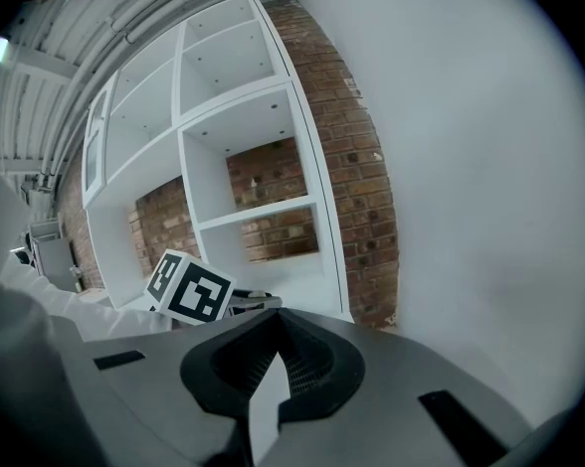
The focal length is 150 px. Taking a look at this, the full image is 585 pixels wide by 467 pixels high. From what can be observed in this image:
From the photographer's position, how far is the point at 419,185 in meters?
0.373

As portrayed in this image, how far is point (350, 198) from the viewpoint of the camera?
55.5 cm

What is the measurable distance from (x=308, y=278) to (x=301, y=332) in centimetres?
41.6

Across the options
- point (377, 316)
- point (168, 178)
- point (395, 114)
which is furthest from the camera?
point (377, 316)

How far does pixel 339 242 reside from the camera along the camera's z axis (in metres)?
0.277

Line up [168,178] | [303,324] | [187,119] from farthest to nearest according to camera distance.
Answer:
[168,178] → [187,119] → [303,324]

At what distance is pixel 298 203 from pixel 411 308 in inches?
25.03

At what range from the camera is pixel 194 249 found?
636mm

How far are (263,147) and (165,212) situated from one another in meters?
0.583

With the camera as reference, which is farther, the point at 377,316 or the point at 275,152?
the point at 377,316

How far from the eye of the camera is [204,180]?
1.115ft

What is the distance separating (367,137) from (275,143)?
1.223 feet

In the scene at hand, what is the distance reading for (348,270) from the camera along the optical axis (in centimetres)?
59.9

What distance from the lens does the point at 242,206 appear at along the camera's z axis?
0.589 m

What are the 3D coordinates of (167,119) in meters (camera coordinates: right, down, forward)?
(-0.581, -0.540, 0.470)

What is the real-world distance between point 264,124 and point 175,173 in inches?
16.53

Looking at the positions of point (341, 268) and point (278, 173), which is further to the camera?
point (278, 173)

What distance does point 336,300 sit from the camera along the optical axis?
0.297 m

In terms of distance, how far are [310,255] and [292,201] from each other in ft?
0.958

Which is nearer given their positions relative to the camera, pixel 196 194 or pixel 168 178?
pixel 196 194

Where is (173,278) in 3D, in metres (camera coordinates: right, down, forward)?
(-0.114, 0.044, 0.118)

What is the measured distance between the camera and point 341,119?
507 mm

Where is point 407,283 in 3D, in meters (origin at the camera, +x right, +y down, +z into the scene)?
(0.471, 0.205, 0.520)
